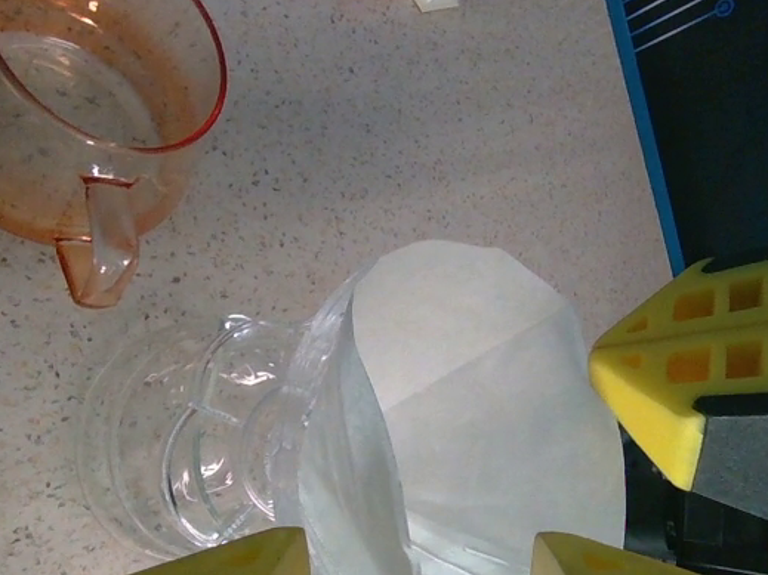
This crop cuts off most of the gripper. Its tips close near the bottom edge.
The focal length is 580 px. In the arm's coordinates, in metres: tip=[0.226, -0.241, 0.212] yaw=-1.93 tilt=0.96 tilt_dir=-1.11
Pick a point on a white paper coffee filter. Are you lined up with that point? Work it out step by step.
White paper coffee filter: at (486, 396)
Where the gripper would land, going straight down: (350, 547)
Offset right in the image ≈ 0.061 m
Offset up in the image ≈ 0.033 m
Image right, in the arm's axes = (cos(yaw), sin(yaw)) = (cos(-1.93), sin(-1.93)) = (-0.352, -0.936)
Image up, in the arm's axes = (-sin(yaw), cos(yaw)) = (0.936, -0.352)
Move = offset right · image right + offset up · image up = 0.061 · (-0.352, -0.936) + 0.033 · (0.936, -0.352) = (0.009, -0.069) m
New position = tip + move = (0.226, -0.241) + (0.009, -0.069) = (0.235, -0.310) m
Length of the move = √(0.009² + (-0.069)²) = 0.070 m
Lined up (within 0.02 m)? 0.070 ≥ 0.02, so no
